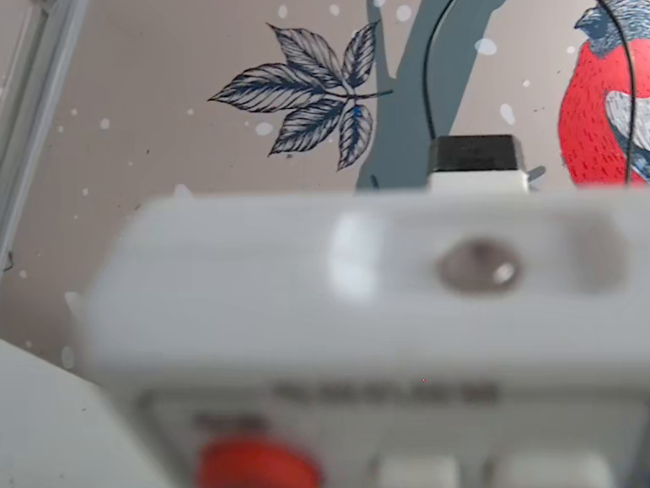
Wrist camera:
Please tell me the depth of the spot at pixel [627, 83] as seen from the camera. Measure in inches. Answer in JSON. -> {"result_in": 23.8}
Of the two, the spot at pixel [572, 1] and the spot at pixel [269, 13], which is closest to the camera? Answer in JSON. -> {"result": "spot at pixel [572, 1]"}
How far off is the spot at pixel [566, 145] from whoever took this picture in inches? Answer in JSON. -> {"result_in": 24.8}
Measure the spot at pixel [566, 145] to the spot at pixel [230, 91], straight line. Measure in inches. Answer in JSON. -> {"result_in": 16.3}
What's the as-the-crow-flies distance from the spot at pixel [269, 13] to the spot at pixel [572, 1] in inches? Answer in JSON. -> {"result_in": 14.0}
